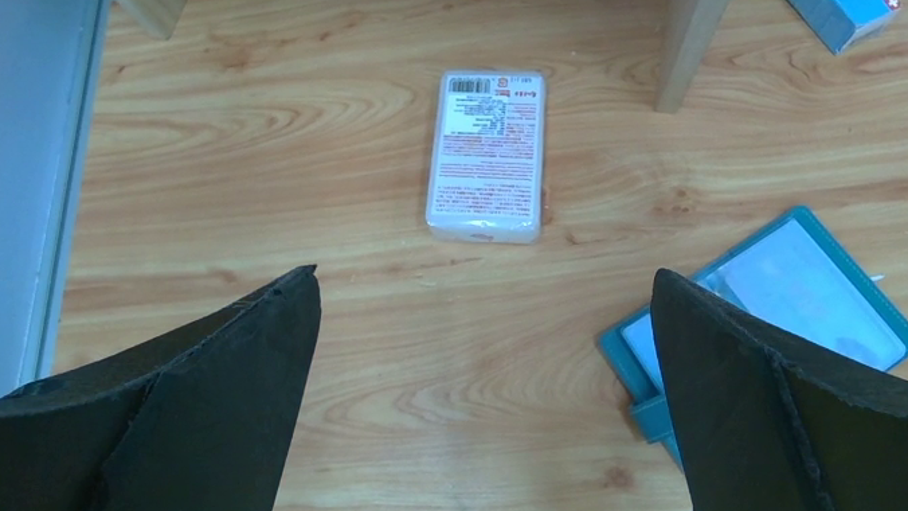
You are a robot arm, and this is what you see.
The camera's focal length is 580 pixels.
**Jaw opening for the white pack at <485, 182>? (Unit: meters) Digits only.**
0.068

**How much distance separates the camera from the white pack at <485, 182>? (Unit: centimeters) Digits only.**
35.8

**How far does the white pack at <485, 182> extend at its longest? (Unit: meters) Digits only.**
0.113

